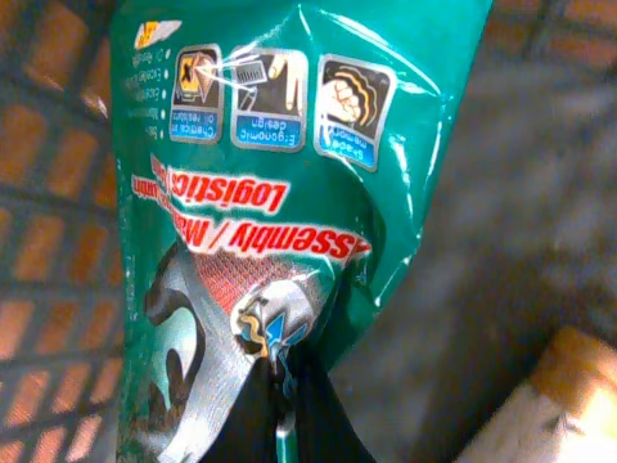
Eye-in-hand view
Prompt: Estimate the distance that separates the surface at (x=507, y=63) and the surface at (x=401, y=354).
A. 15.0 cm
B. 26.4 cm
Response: A.

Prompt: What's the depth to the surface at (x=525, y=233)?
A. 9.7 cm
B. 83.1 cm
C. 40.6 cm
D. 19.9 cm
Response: D.

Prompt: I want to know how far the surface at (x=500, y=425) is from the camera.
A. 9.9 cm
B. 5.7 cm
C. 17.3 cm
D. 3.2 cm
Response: C.

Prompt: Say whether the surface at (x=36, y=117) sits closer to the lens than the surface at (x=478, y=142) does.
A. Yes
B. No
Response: A.

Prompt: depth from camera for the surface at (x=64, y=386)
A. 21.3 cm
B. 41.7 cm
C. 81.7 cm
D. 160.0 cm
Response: A.

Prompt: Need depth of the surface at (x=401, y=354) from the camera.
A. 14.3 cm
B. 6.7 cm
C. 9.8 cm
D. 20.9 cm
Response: D.

